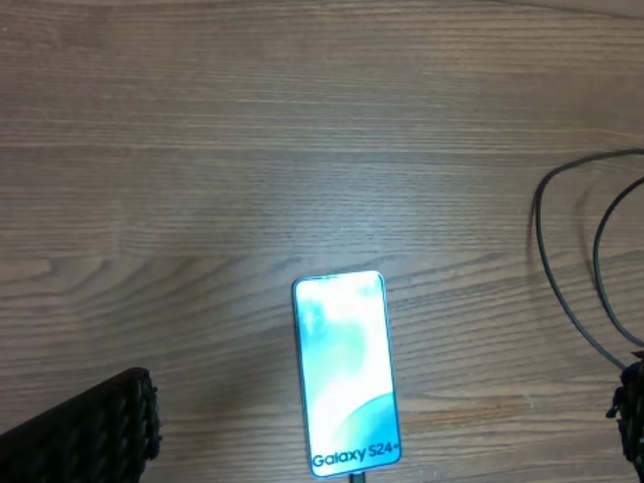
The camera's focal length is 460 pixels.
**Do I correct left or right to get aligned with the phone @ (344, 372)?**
Left

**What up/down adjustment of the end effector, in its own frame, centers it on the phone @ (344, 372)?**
Down by 0.191 meters

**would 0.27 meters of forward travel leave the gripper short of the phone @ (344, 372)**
No

